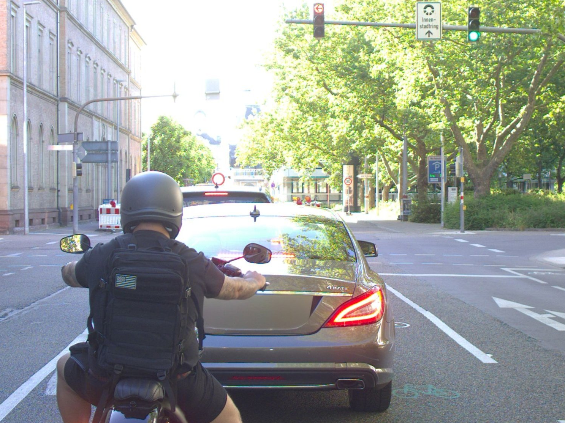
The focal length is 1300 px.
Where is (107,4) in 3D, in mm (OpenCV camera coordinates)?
(-9792, -11534, 72833)

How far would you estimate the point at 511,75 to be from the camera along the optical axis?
55.7 meters

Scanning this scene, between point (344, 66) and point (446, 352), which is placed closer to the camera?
point (446, 352)

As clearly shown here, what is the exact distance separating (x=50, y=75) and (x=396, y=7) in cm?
1484

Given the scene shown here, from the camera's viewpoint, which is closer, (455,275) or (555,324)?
(555,324)

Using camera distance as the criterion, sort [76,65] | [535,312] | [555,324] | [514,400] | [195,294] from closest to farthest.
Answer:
[195,294], [514,400], [555,324], [535,312], [76,65]

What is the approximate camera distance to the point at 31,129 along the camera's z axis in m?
51.0

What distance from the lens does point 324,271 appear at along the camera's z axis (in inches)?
327

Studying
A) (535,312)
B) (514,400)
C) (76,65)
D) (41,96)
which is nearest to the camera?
(514,400)

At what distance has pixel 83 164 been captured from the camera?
63.3m

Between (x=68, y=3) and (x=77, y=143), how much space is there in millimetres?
6425

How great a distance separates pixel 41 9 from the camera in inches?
2079

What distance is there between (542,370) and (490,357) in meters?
0.81

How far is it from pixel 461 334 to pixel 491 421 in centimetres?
536

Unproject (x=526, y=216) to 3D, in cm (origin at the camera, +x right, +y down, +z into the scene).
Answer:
(1004, 20, 5377)

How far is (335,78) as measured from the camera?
75.3m

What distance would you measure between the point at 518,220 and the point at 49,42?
2097cm

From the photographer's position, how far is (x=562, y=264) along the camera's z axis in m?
29.5

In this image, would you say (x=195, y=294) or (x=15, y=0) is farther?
(x=15, y=0)

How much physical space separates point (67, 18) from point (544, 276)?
38789 mm

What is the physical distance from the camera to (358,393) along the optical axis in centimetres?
803

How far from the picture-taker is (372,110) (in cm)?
7158

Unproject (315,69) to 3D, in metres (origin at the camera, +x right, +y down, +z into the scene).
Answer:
(1.96, -8.41, 77.83)
